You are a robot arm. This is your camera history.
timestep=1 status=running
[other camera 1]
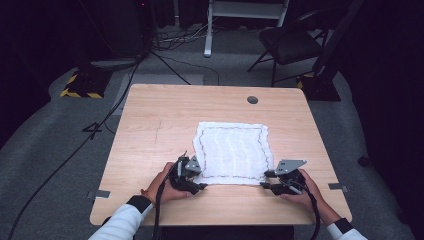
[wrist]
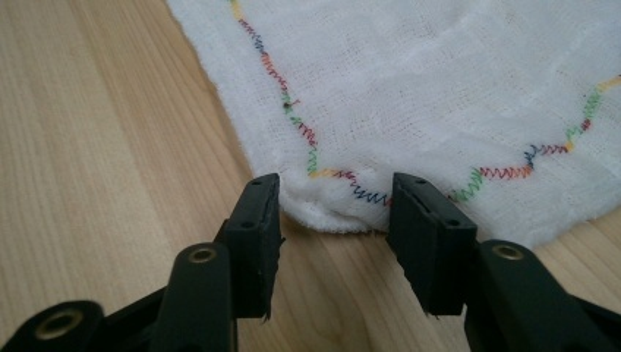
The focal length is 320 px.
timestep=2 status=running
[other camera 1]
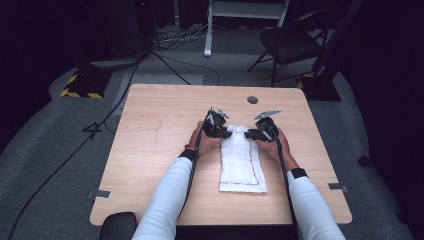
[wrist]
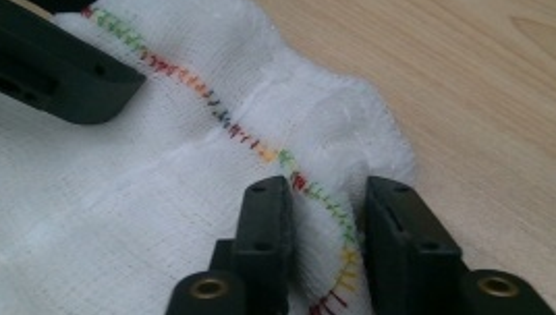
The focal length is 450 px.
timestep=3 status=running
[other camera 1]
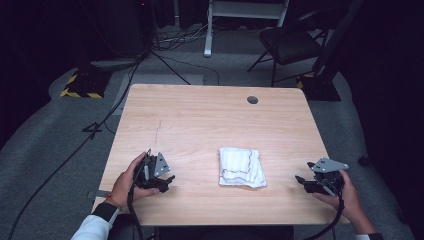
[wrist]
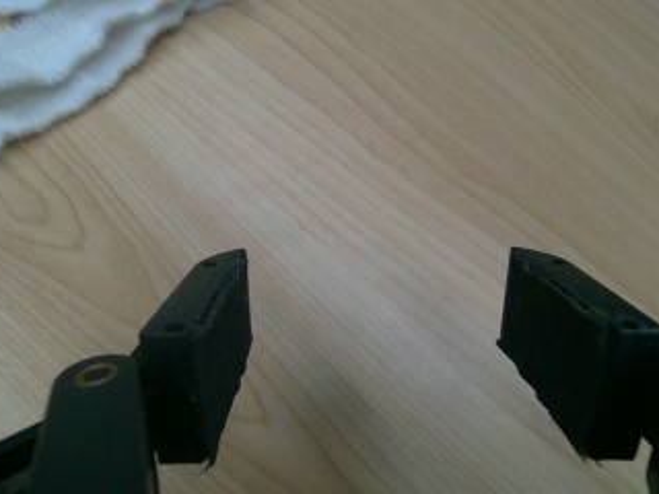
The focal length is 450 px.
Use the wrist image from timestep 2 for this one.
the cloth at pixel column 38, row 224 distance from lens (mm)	97
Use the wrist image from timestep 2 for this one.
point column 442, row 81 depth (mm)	132
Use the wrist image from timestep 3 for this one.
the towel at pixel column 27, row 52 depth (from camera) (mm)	150
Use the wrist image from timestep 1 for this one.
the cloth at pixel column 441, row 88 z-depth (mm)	126
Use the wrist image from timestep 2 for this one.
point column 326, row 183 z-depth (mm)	90
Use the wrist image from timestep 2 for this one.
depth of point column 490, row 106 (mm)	127
